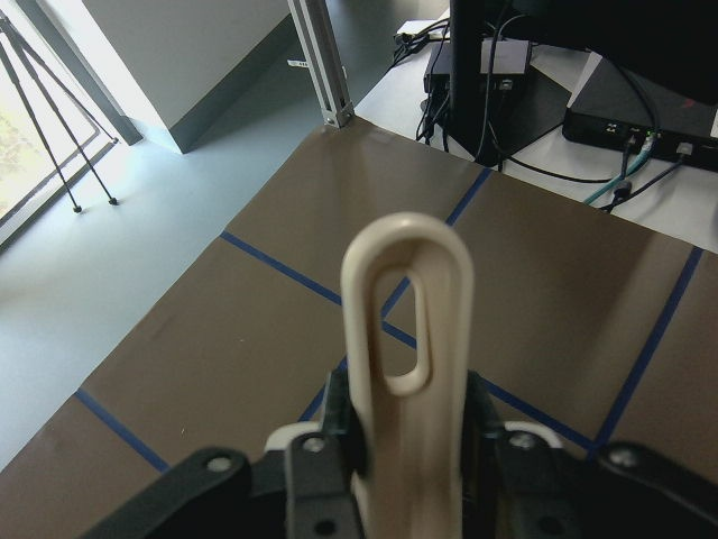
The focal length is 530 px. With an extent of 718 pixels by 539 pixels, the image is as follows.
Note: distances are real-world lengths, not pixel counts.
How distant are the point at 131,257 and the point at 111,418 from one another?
51.15 inches

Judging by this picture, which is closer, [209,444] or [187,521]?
[187,521]

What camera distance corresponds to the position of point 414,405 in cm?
14.6

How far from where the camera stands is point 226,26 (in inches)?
70.60

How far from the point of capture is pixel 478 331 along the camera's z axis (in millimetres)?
524

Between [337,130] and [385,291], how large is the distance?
0.26 metres

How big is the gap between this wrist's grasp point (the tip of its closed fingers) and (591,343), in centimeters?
39.5

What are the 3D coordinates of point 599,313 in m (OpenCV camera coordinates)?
(0.226, 0.045, 0.511)

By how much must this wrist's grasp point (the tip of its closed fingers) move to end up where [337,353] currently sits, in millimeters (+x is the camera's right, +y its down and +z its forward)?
(-43, 49, 381)

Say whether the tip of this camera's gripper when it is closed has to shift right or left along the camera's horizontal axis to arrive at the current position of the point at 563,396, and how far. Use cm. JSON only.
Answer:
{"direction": "right", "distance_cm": 16.7}

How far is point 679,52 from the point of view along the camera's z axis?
19.06 inches

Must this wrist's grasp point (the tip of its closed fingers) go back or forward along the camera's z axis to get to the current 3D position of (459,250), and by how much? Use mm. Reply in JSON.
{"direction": "back", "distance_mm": 33}

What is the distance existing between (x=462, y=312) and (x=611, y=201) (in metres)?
0.58

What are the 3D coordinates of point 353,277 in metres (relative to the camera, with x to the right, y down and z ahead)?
(-0.003, 0.002, 0.128)

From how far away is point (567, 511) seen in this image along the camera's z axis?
0.259 feet

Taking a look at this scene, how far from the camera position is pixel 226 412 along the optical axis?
1.740 ft

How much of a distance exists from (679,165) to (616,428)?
0.37 m

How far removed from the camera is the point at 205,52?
69.92 inches

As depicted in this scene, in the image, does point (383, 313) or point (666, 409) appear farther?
point (383, 313)

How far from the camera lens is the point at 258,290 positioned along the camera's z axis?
1.960ft

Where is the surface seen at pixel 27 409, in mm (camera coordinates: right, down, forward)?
(-988, 410, 1515)

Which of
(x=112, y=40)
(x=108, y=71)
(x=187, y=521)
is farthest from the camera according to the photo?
(x=108, y=71)

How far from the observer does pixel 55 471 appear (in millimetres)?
531

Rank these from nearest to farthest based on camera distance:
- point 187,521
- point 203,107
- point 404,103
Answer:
point 187,521 → point 404,103 → point 203,107

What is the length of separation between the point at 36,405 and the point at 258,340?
1310mm

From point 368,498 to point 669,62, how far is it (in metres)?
0.52

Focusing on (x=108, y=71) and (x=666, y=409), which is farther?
(x=108, y=71)
